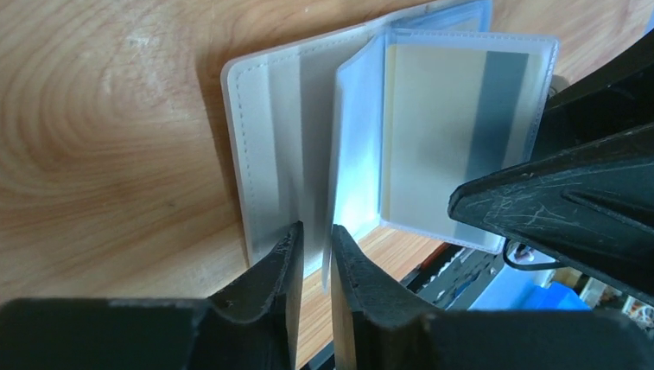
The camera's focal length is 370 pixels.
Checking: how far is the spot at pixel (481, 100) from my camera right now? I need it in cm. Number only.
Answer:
13.5
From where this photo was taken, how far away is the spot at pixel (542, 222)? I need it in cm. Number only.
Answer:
12.9
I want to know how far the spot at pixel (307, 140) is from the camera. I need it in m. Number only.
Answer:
0.135
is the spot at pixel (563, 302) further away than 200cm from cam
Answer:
no
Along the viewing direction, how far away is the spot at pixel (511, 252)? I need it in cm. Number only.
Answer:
47.2
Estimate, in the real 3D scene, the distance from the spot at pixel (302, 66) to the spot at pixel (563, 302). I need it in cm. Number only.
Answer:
78.4
